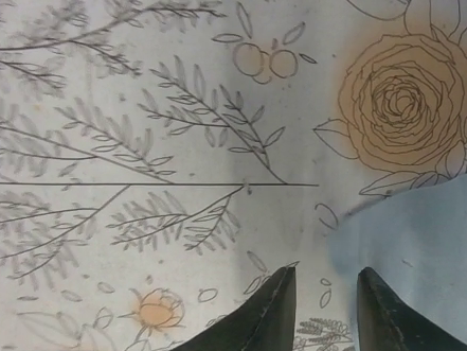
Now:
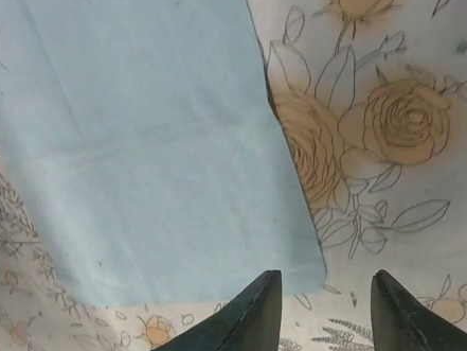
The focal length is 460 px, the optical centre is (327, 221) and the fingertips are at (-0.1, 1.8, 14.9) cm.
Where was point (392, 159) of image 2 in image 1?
out of view
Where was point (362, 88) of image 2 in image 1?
out of view
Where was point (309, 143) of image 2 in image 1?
[435, 97]
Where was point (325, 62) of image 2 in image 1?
out of view
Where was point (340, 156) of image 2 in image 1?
out of view
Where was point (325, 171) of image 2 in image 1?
[444, 130]
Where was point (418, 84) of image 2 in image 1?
out of view
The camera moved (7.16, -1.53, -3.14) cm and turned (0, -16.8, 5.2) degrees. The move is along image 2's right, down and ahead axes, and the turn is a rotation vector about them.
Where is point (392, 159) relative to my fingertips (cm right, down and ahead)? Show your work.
In image 1: out of view, so can't triangulate
Estimated depth ~ 14.4 cm
Right of the camera = (x - centre x) * depth / focal length = (392 - 327) * 14.4 / 460 = 2.0 cm
Down from the camera = (y - centre y) * depth / focal length = (159 - 221) * 14.4 / 460 = -1.9 cm
Offset = (right, down, depth) - fingertips = (2.0, -1.9, 14.4) - (-0.1, 1.8, 14.9) = (2.1, -3.7, -0.5) cm
Between the fingers? no
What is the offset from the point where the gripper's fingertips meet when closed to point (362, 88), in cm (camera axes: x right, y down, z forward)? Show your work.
In image 1: out of view, so can't triangulate
Estimated depth ~ 13.8 cm
Right of the camera = (x - centre x) * depth / focal length = (362 - 327) * 13.8 / 460 = 1.1 cm
Down from the camera = (y - centre y) * depth / focal length = (88 - 221) * 13.8 / 460 = -4.0 cm
Offset = (right, down, depth) - fingertips = (1.1, -4.0, 13.8) - (-0.1, 1.8, 14.9) = (1.2, -5.8, -1.1) cm
Between the fingers? no
